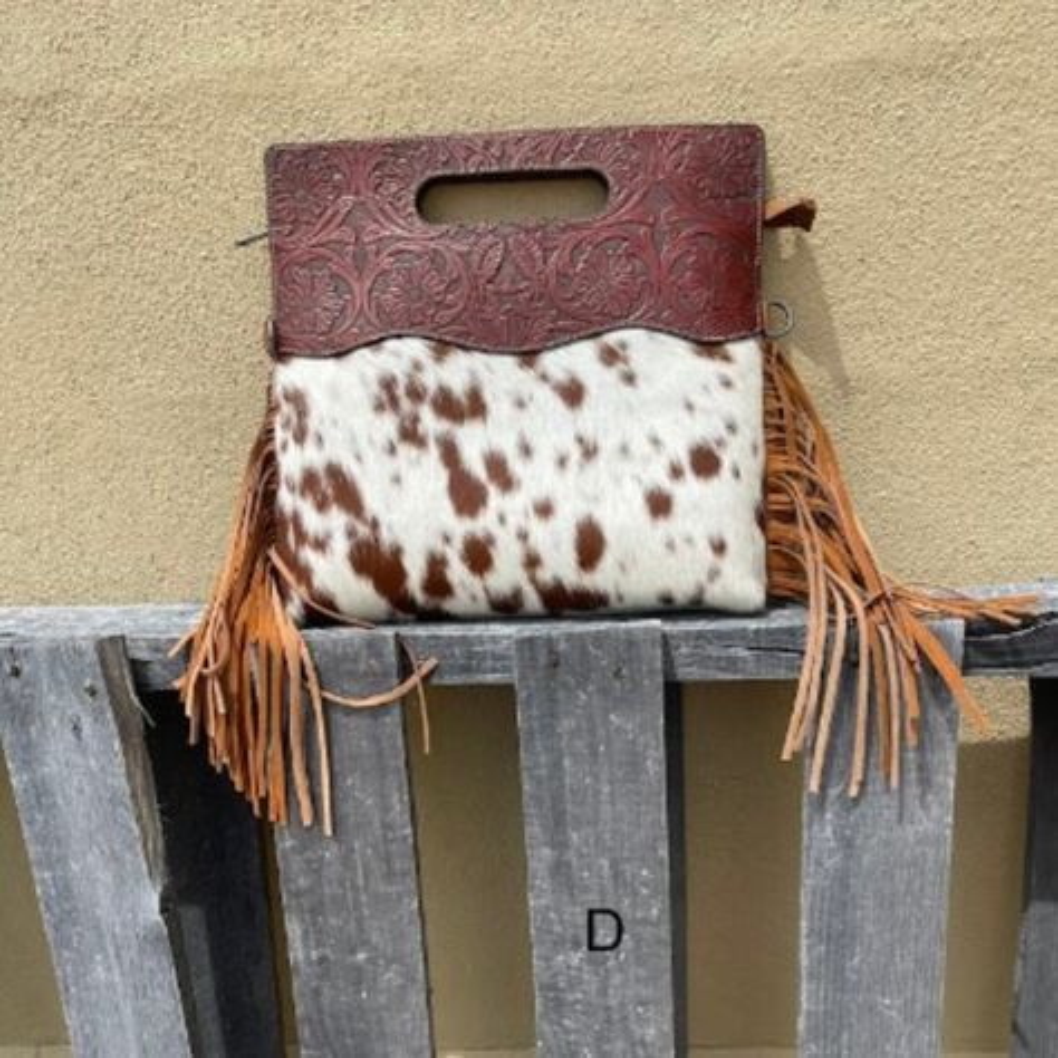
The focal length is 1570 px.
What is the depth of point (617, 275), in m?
0.931
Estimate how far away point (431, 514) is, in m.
0.932
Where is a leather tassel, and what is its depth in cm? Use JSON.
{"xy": [849, 594], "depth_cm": 91.8}
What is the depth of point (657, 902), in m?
0.955
